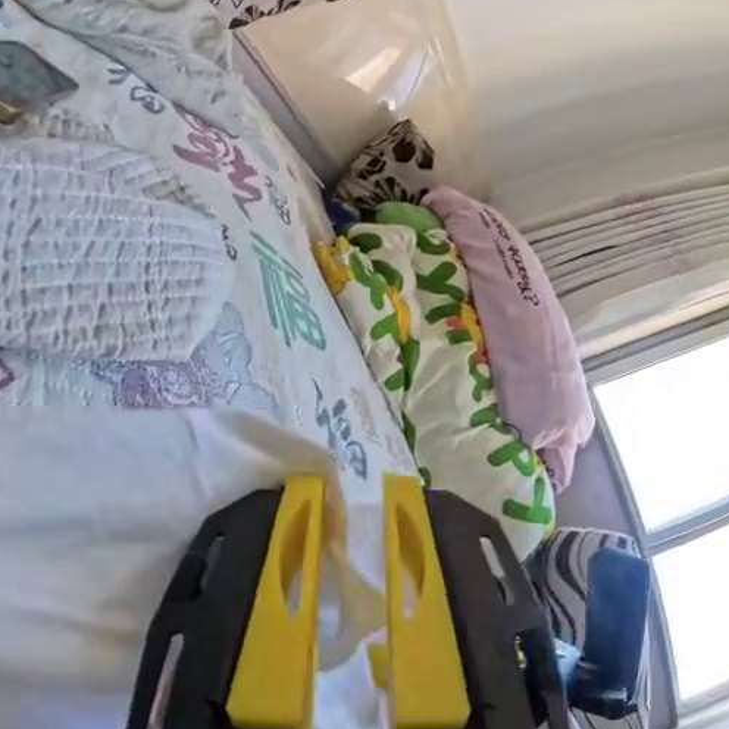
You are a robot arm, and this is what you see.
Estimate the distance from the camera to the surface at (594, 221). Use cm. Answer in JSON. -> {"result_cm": 143}
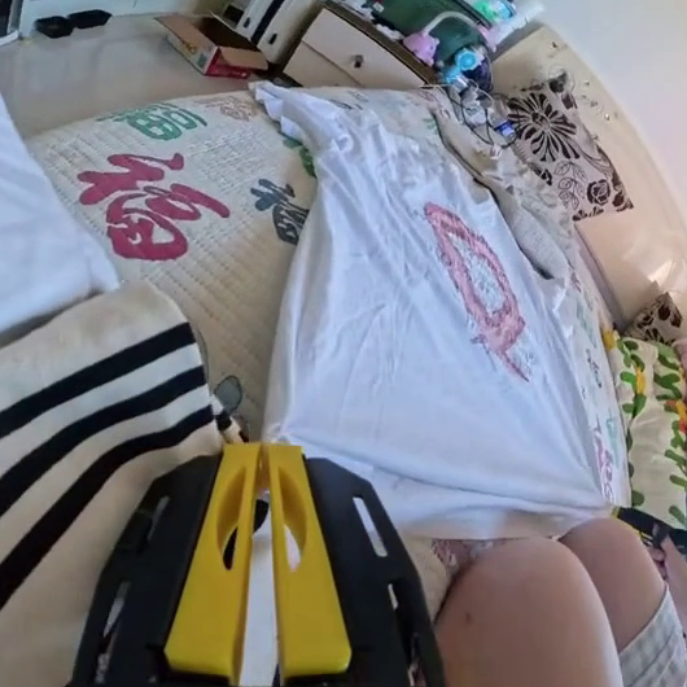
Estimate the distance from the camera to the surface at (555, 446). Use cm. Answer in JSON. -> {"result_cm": 49}
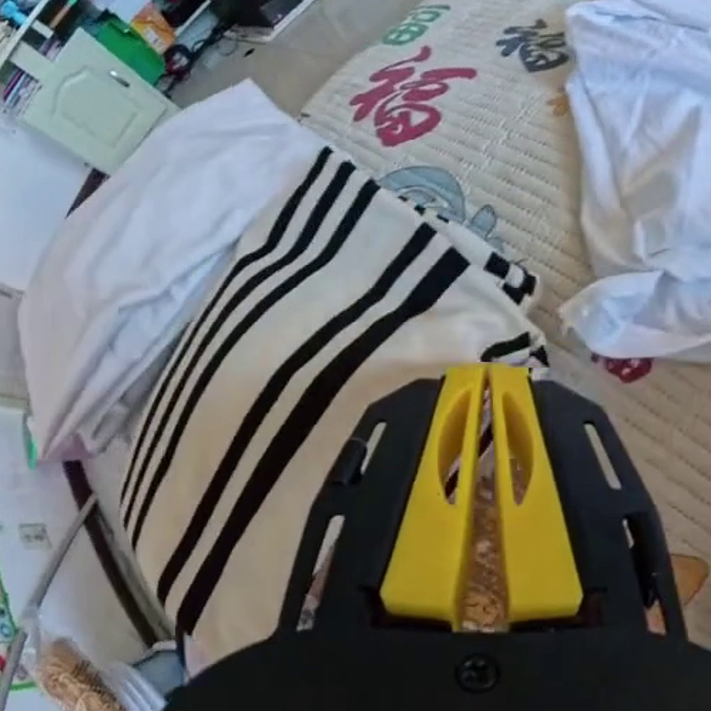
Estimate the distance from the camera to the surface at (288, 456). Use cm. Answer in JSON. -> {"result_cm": 18}
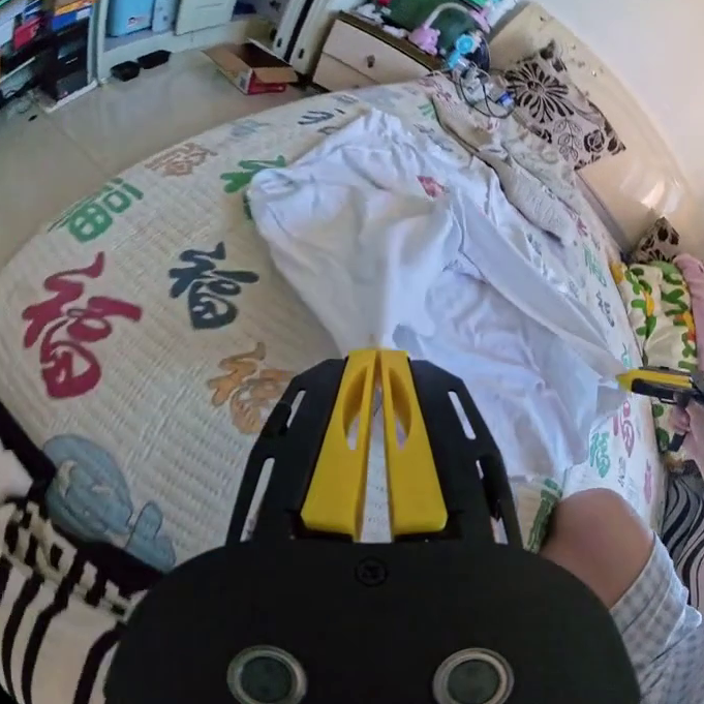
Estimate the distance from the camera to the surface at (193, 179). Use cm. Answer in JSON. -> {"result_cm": 26}
